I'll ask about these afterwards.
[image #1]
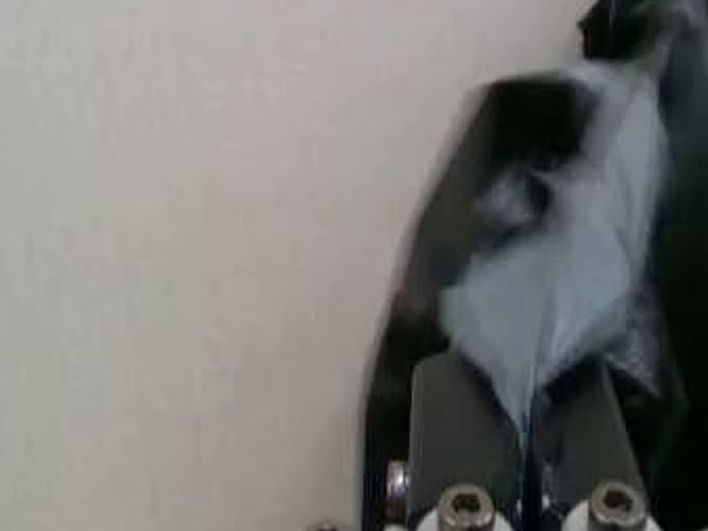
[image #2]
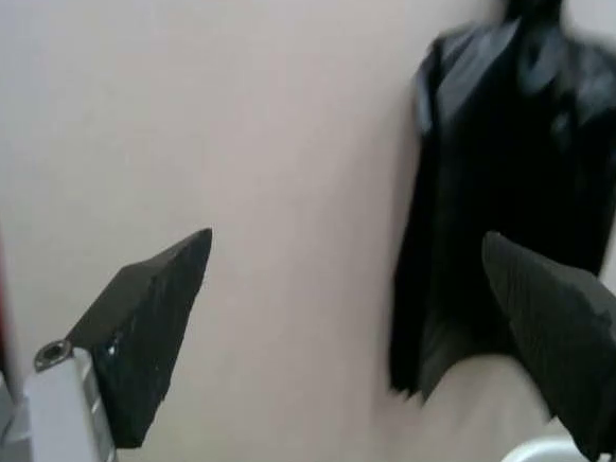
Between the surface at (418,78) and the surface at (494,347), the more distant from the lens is the surface at (494,347).
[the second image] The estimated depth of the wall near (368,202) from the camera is 17.4 inches.
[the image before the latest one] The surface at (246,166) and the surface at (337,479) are 5.1 inches apart.
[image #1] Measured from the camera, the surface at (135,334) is 12.8 inches away.
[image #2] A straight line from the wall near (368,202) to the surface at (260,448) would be 12.1 inches long.
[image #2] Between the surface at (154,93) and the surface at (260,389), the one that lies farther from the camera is the surface at (260,389).
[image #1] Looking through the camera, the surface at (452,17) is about 12.7 inches away.
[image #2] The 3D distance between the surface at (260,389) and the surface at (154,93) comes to 12.2 inches.
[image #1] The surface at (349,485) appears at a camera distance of 14.1 inches.
